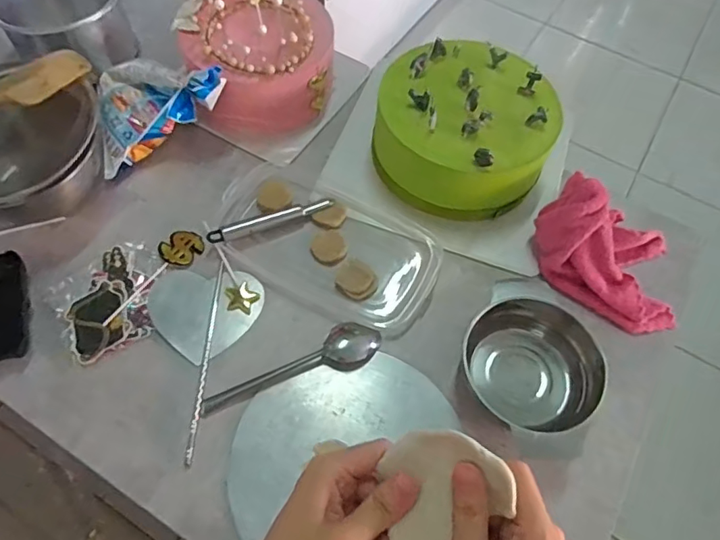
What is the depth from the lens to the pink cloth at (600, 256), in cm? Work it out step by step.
Edge pixels: (540, 211), (675, 325)
True size across the view ≈ 18.2 cm
Size in the image = √((675 − 540)² + (325 − 211)²) = 177 px
Focal length ≈ 530 px
Depth = focal length × true size / size in the image = 530 × 18.2 / 177 = 54.5 cm
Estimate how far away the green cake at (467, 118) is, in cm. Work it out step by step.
Edge pixels: (372, 127), (563, 126)
True size across the view ≈ 21.4 cm
Size in the image = √((563 − 372)² + (127 − 126)²) = 191 px
Depth = focal length × true size / size in the image = 530 × 21.4 / 191 = 59.4 cm
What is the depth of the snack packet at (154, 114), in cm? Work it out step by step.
Edge pixels: (99, 85), (223, 85)
True size across the view ≈ 13.8 cm
Size in the image = 223 − 99 = 124 px
Depth = focal length × true size / size in the image = 530 × 13.8 / 124 = 59.0 cm
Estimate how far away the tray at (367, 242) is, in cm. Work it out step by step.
Edge pixels: (219, 207), (431, 295)
True size across the view ≈ 24.5 cm
Size in the image = √((431 − 219)² + (295 − 207)²) = 230 px
Depth = focal length × true size / size in the image = 530 × 24.5 / 230 = 56.5 cm
